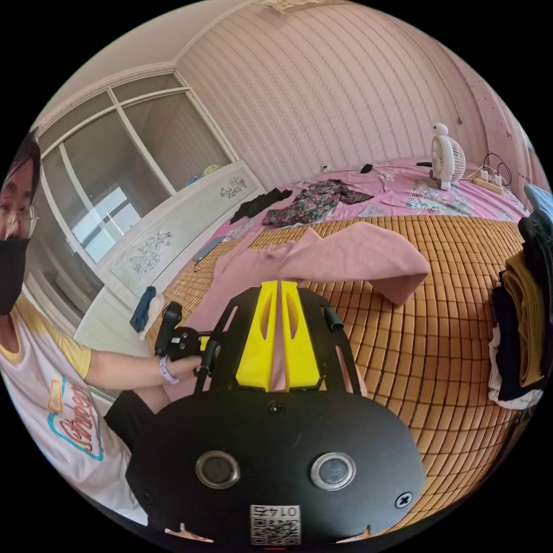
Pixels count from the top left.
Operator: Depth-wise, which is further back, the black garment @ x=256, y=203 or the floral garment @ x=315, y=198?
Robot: the black garment
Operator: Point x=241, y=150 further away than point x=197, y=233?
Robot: yep
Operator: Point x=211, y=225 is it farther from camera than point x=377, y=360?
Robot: yep
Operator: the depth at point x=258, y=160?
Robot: approximately 162 cm
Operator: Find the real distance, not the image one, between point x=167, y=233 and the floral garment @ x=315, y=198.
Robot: approximately 120 cm
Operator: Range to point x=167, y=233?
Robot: approximately 118 cm
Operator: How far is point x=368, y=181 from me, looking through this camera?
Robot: approximately 81 cm
